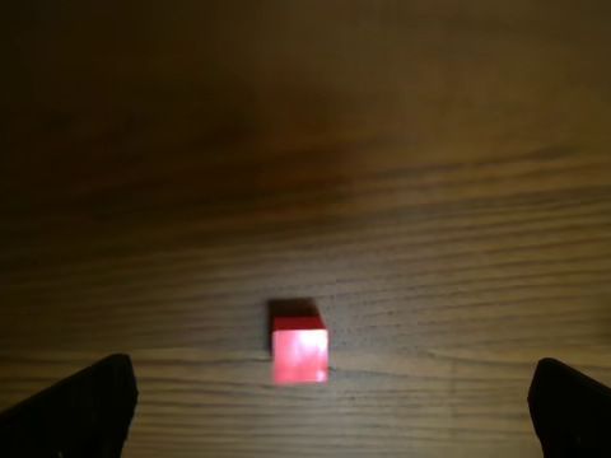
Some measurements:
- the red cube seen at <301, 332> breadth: 27 millimeters.
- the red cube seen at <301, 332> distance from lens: 202 millimeters.
